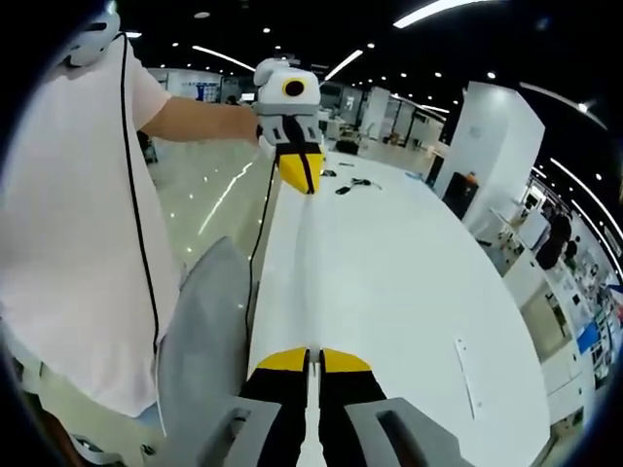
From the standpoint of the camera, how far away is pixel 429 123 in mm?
5024

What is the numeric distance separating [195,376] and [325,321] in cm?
32.5

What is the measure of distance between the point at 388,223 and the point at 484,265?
610mm

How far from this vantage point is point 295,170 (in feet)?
0.67

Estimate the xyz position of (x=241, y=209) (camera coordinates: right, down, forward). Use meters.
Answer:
(-0.946, -0.566, 2.627)

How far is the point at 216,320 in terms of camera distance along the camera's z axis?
36.4cm

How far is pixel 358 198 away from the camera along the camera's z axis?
101.2 cm

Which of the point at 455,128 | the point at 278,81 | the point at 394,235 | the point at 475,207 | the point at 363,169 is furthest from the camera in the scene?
the point at 455,128

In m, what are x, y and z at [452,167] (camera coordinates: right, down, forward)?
(2.234, -1.341, 2.529)

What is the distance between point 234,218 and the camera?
2467 millimetres

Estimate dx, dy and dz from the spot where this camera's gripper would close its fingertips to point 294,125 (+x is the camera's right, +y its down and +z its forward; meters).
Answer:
(-0.033, -0.208, 0.088)

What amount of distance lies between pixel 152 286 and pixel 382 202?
3.488 feet

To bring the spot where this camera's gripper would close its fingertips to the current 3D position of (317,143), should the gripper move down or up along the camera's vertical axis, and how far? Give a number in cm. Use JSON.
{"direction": "up", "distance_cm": 18.4}

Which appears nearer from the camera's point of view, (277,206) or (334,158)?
(277,206)

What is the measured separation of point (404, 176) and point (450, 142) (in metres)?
2.22

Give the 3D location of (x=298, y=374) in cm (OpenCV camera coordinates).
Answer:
(-0.6, 5.3, 7.8)

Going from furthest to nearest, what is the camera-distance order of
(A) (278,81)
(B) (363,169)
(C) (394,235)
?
(B) (363,169) → (C) (394,235) → (A) (278,81)

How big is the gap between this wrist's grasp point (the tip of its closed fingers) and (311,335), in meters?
0.35

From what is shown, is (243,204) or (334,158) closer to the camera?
(334,158)

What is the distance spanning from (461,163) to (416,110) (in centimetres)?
445.9

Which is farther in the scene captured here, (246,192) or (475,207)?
(246,192)

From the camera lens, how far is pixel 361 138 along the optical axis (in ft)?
19.17

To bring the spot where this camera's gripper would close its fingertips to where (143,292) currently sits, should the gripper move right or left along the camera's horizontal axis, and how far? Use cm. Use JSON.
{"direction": "left", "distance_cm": 21.7}

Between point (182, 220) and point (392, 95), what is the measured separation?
683.2cm

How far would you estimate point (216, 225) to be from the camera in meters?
2.31

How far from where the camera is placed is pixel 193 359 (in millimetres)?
265

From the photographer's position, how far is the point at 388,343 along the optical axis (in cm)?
45.9
